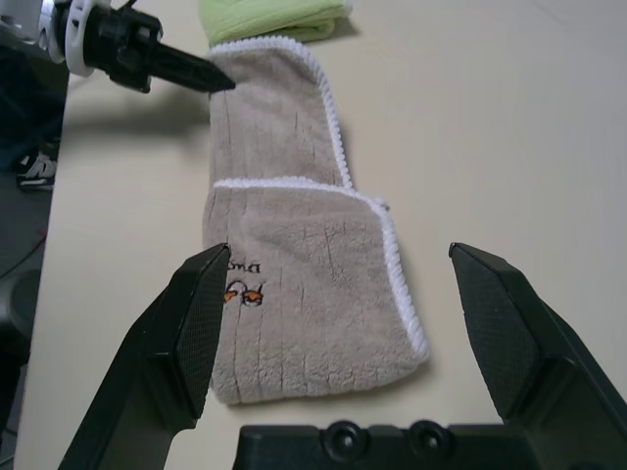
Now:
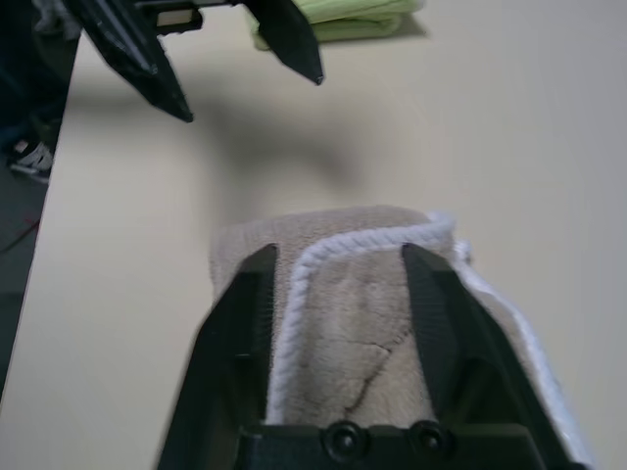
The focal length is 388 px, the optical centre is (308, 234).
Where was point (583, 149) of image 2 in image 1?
[480, 117]
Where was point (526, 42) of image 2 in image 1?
[443, 33]
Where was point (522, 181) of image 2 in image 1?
[427, 147]
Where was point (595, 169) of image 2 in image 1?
[488, 133]
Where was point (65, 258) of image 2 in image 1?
[72, 232]
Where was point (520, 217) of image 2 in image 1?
[423, 174]
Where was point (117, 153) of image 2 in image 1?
[107, 151]
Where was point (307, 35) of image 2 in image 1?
moved
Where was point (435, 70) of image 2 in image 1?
[364, 63]
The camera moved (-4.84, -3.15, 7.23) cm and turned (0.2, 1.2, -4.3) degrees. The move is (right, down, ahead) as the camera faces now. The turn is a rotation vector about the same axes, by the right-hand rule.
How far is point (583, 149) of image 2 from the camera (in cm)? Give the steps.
Match in image 1: (480, 117)
Lens distortion: small
With the camera's turn undone = (480, 117) rotated by (-0.2, -1.2, 4.3) degrees = (478, 132)
Disparity in x = 478 - 583 = -105 px
Pixels from centre = 478 - 308 = 170 px
Depth = (focal length * move right - pixels from centre * move ahead) / disparity = (388 * (-4.84) - 170 * 7.23) / (-105) = (-1877.92 - 1229.1) / (-105) = -3107.02 / (-105) = 29.6 cm
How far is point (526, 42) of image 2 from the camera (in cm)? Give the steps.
Match in image 1: (443, 33)
Lens distortion: small
With the camera's turn undone = (443, 33) rotated by (-0.2, -1.2, 4.3) degrees = (448, 46)
Disparity in x = 448 - 526 = -78 px
Pixels from centre = 448 - 308 = 140 px
Depth = (focal length * move right - pixels from centre * move ahead) / disparity = (388 * (-4.84) - 140 * 7.23) / (-78) = (-1877.92 - 1012.2) / (-78) = -2890.12 / (-78) = 37.1 cm
